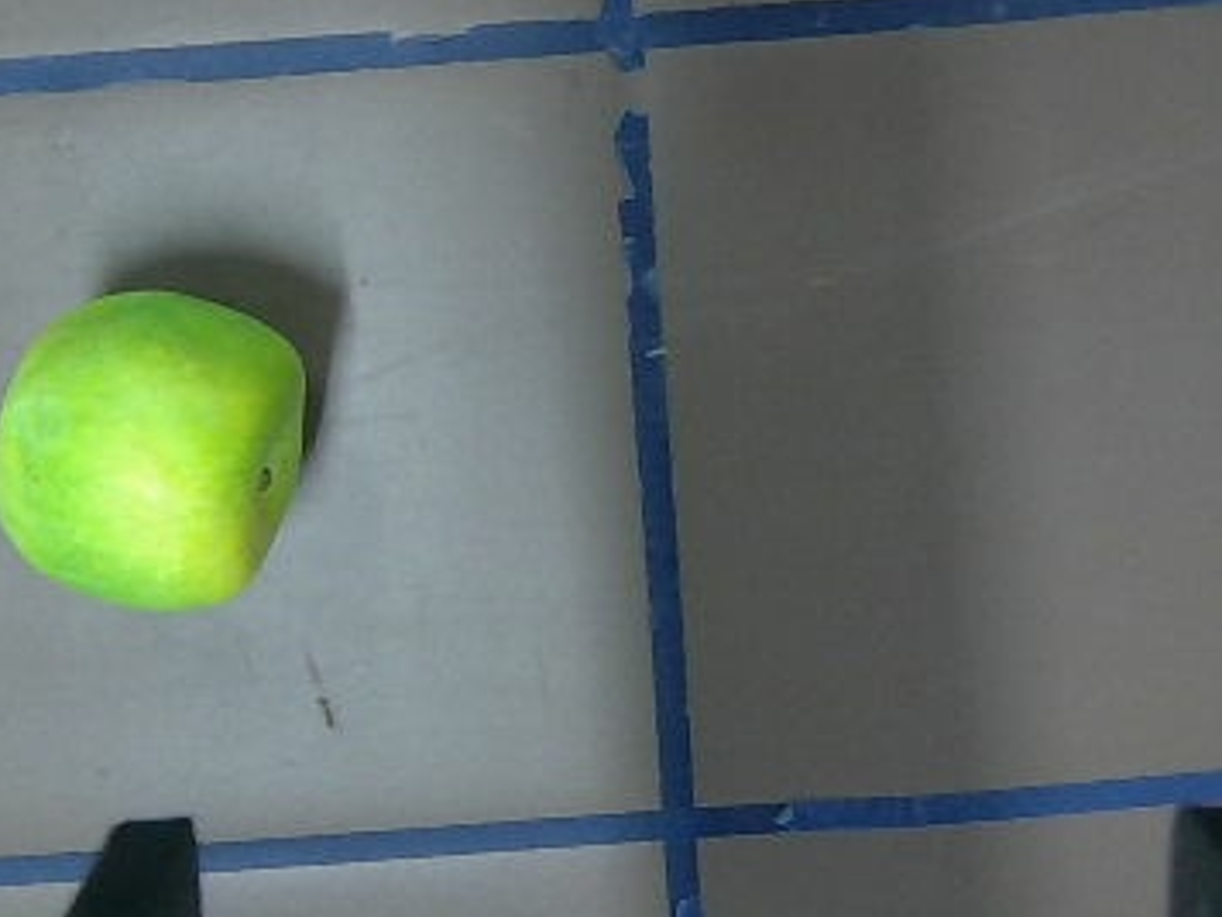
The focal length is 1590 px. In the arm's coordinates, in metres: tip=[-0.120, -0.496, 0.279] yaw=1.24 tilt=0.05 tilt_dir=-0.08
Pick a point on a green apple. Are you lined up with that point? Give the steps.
Green apple: pixel (156, 403)
Where the gripper would land: (590, 310)
Offset right in the image ≈ -0.107 m
Offset up in the image ≈ -0.008 m
Image right, in the arm's axes = (cos(yaw), sin(yaw)) = (cos(1.24), sin(1.24)) = (0.325, 0.946)
Image up, in the arm's axes = (-sin(yaw), cos(yaw)) = (-0.946, 0.325)
Move = offset right × image right + offset up × image up = -0.107 × (0.325, 0.946) + (-0.008) × (-0.946, 0.325) = (-0.027, -0.104) m
Goal = tip + move = (-0.120, -0.496) + (-0.027, -0.104) = (-0.147, -0.600) m
Length of the move = √((-0.027)² + (-0.104)²) = 0.107 m
Lined up (within 0.02 m)? 0.107 ≥ 0.02, so no
